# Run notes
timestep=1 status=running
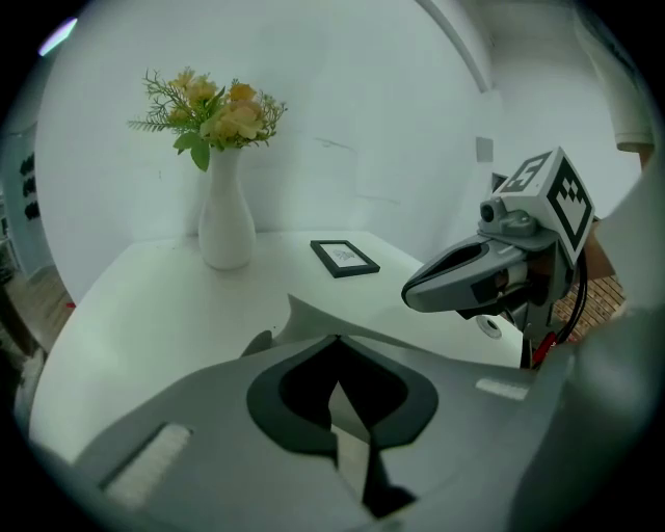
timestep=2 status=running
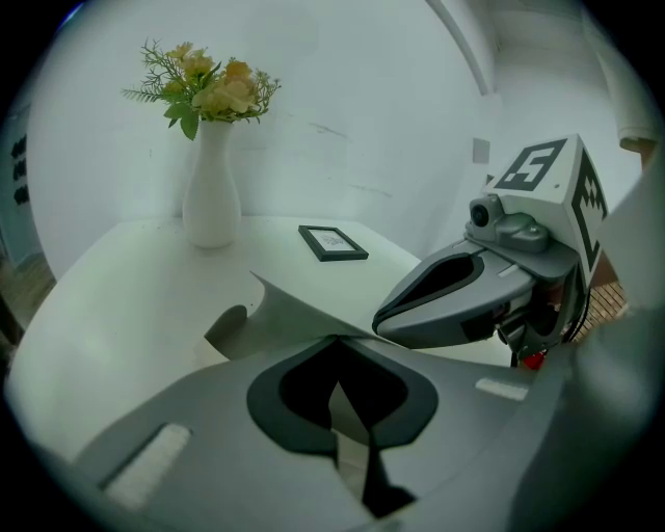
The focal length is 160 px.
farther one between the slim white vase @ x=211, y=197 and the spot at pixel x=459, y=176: spot at pixel x=459, y=176
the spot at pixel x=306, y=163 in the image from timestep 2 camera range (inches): 16.4
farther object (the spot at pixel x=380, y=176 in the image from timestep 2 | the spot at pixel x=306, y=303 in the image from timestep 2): spot at pixel x=380, y=176 in the image from timestep 2
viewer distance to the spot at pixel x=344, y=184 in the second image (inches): 20.5
